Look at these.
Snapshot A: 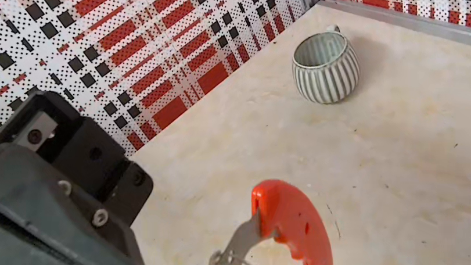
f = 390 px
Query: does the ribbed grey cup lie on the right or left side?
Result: Right.
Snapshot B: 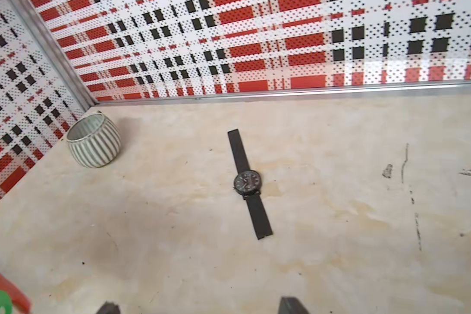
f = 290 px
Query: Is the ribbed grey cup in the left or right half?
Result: Left.
